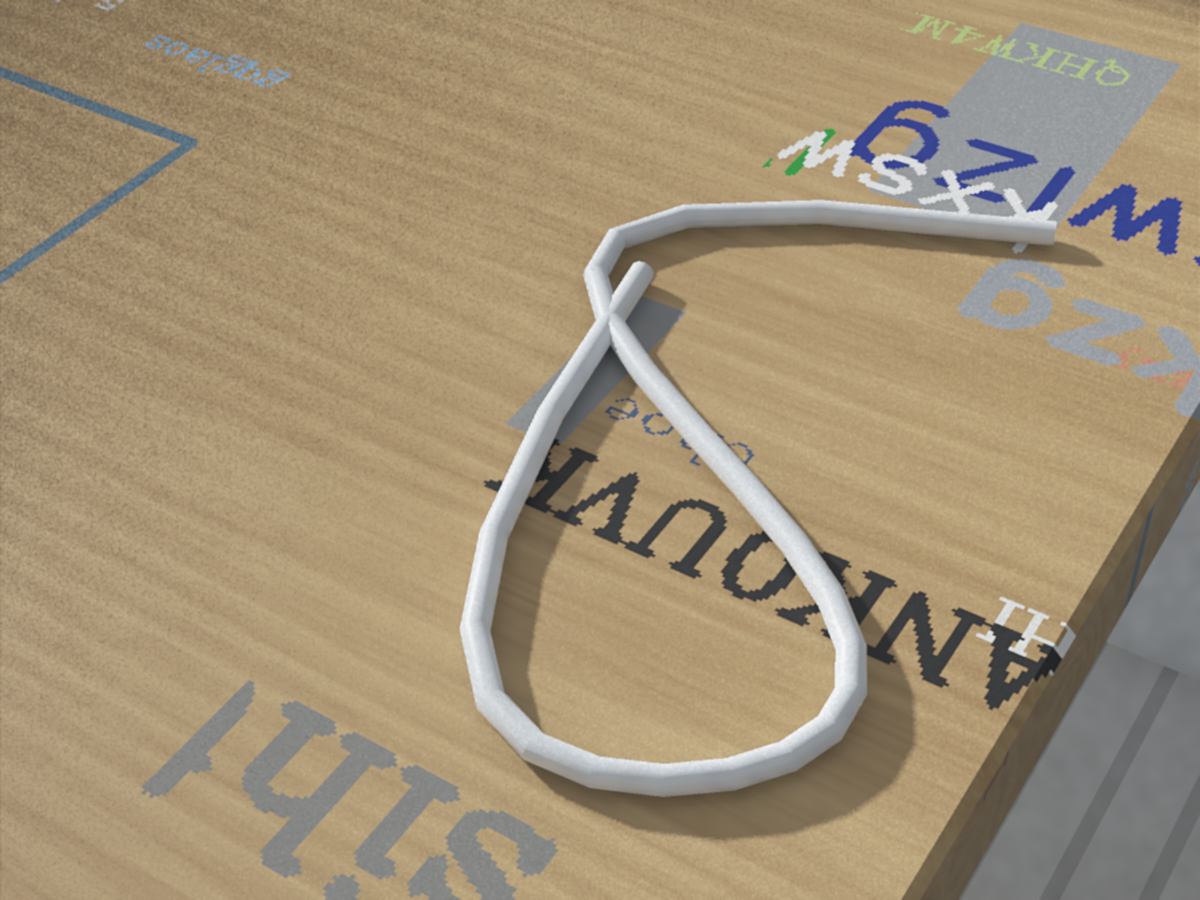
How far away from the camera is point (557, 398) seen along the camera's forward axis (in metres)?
0.337

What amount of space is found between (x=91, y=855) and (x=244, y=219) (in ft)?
0.549

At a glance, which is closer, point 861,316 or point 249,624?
point 249,624

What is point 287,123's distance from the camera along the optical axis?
1.384 feet

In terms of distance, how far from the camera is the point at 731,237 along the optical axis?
1.251 ft

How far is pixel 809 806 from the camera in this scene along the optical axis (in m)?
0.272

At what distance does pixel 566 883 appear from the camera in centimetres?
26.4

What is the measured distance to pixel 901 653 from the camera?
294 mm

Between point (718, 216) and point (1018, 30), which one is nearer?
point (718, 216)

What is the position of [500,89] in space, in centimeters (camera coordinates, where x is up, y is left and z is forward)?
(8.8, 2.4, 42.9)

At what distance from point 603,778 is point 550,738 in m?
0.011

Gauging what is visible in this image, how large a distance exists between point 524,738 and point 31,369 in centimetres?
14.5

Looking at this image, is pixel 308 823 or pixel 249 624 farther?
pixel 249 624

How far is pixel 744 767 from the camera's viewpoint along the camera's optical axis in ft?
0.893

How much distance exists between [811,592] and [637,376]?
6.4 centimetres

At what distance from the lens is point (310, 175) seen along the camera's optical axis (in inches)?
15.96

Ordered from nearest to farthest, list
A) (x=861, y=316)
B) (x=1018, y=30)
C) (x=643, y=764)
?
(x=643, y=764) < (x=861, y=316) < (x=1018, y=30)

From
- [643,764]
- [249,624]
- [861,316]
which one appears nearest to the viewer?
[643,764]

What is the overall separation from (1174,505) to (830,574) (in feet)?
0.278

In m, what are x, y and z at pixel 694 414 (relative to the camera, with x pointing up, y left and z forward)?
(0.007, -0.018, 0.332)

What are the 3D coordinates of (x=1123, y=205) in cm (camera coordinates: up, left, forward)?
(5.3, -11.4, 38.4)

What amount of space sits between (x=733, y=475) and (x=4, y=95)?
22.8cm

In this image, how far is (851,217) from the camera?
0.379 meters
